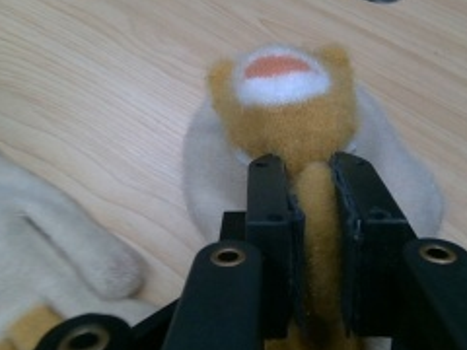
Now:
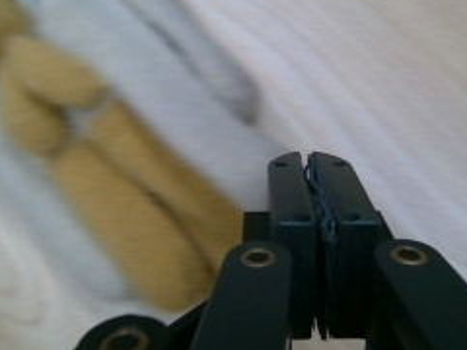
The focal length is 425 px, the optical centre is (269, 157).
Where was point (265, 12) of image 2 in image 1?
[143, 191]
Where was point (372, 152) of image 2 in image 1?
hidden
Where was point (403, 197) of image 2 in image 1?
hidden
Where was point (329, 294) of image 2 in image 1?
on the gripper
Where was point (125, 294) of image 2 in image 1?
out of view
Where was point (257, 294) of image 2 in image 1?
on the gripper
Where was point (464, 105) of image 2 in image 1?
hidden
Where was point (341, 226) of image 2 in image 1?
on the gripper
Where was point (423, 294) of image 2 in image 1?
on the gripper
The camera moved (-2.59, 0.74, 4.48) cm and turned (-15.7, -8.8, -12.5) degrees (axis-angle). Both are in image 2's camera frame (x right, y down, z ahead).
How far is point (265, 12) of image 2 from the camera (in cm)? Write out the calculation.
Same point in image 1: (143, 191)
Lens distortion: small
Corrected for the turn = (143, 191) rotated by (15.7, 8.8, 12.5) degrees = (218, 54)
Disparity in x = 218 - 265 = -47 px
Pixels from centre = 218 - 269 = -51 px
Depth = (focal length · move right - pixels from centre · move ahead) / disparity = (425 · (-2.59) - (-51) · 4.48) / (-47) = (-1100.75 - (-228.48)) / (-47) = -872.27 / (-47) = 18.6 cm
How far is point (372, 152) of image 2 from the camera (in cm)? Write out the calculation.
Same point in image 1: hidden, so can't triangulate
Depth ≈ 16.5 cm
